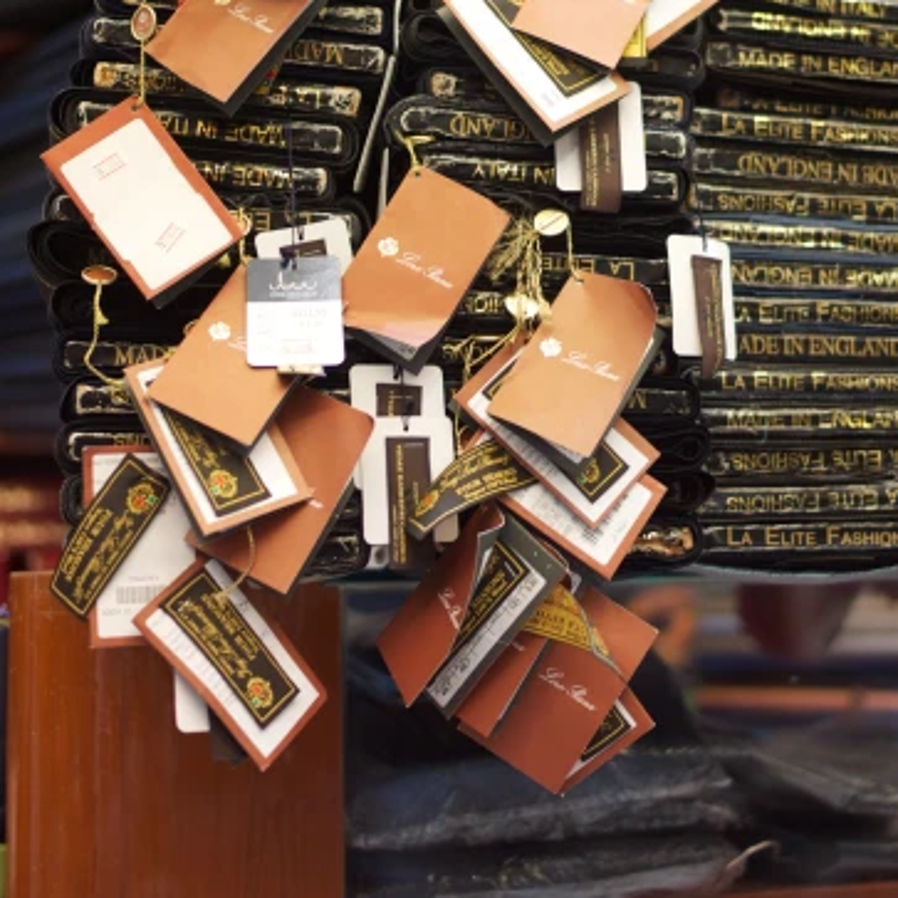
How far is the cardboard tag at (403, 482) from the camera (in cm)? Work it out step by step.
Edges: (438, 414), (383, 565)
True span ≈ 10.1 cm
Apparent span = √((438 - 383)² + (565 - 414)²) = 161 px
Focal length ≈ 1830 px
Distance = focal length × true span / apparent span = 1830 × 10.1 / 161 = 114.8 cm
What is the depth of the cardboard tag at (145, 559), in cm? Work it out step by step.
Edges: (133, 449), (137, 642)
True span ≈ 11.7 cm
Apparent span = √((137 - 133)² + (642 - 449)²) = 193 px
Distance = focal length × true span / apparent span = 1830 × 11.7 / 193 = 110.9 cm
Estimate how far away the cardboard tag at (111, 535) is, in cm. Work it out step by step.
Edges: (157, 468), (61, 602)
True span ≈ 9.9 cm
Apparent span = √((157 - 61)² + (602 - 468)²) = 165 px
Distance = focal length × true span / apparent span = 1830 × 9.9 / 165 = 109.8 cm
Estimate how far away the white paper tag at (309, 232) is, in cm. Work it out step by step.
Edges: (254, 237), (353, 255)
True span ≈ 6.5 cm
Apparent span = √((353 - 254)² + (255 - 237)²) = 101 px
Distance = focal length × true span / apparent span = 1830 × 6.5 / 101 = 117.8 cm
